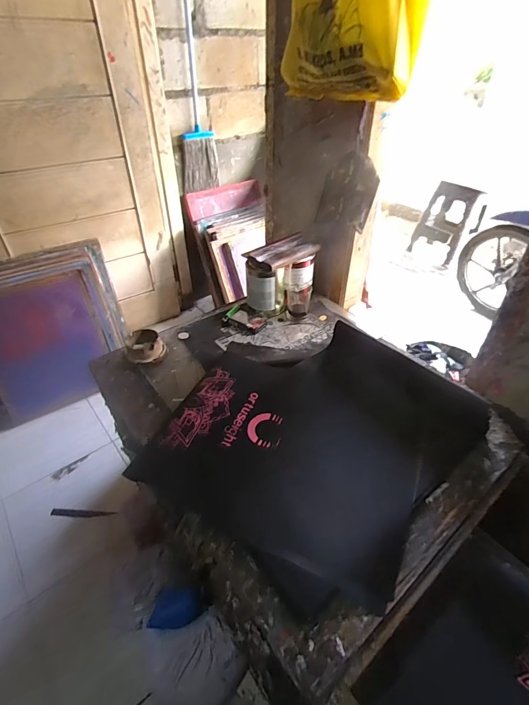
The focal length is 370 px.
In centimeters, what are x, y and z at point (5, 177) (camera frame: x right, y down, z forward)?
(-97.1, -65.8, 137.6)

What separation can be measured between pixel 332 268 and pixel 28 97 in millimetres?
1253

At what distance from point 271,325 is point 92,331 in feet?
3.054

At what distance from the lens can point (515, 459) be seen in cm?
67.5

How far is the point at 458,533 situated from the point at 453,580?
0.083m

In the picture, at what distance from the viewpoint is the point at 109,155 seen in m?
1.533

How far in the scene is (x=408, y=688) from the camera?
0.434 m

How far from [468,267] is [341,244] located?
1.374m

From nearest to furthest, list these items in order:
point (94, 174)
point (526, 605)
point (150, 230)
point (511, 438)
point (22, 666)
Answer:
point (526, 605) → point (511, 438) → point (22, 666) → point (94, 174) → point (150, 230)

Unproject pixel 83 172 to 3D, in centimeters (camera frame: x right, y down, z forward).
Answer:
(-74.8, -74.2, 151.5)

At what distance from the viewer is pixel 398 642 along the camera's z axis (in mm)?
471

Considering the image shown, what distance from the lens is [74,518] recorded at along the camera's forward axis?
1.195 metres

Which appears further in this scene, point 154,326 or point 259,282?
point 154,326

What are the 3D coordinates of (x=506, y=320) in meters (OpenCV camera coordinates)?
(0.506, -0.067, 0.768)

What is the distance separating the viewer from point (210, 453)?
66.7cm

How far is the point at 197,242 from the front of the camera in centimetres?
197.4

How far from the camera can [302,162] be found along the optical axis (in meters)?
1.029

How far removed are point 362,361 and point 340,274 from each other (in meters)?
0.409

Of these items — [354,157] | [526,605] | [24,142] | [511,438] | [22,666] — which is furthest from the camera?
[24,142]

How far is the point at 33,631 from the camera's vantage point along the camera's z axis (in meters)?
1.058

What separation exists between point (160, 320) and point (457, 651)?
73.97 inches

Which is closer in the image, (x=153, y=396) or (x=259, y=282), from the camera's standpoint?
(x=153, y=396)

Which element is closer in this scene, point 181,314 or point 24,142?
point 24,142
